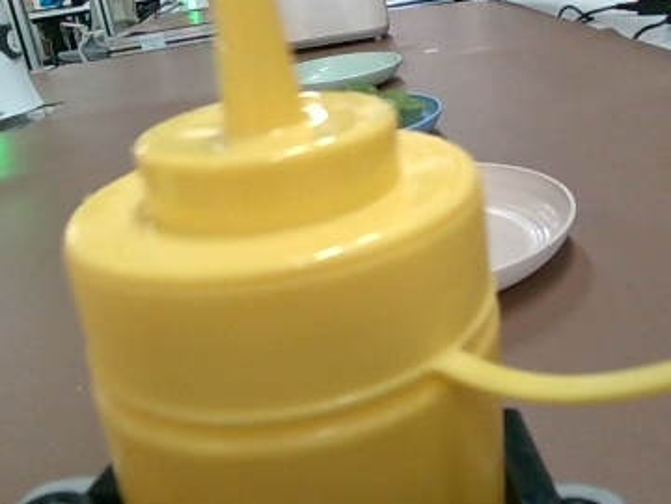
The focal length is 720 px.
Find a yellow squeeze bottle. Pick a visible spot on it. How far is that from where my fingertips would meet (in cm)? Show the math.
Where the fingertips would meet: pixel (345, 439), depth ≈ 16.4 cm
Yellow squeeze bottle: pixel (278, 280), depth ≈ 7.9 cm
Ahead = object depth - fingertip depth = 7.9 - 16.4 = -8.5 cm
Right of the fingertips ≈ -0.2 cm
Down from the fingertips ≈ -4.8 cm
Distance = sqrt(ahead^2 + right^2 + down^2) = sqrt((-8.5)^2 + (-0.2)^2 + (-4.8)^2) = 9.8 cm
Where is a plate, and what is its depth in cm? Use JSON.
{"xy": [530, 206], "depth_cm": 47.7}
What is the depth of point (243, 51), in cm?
9.2
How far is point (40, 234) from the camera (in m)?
0.609
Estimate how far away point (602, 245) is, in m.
0.437
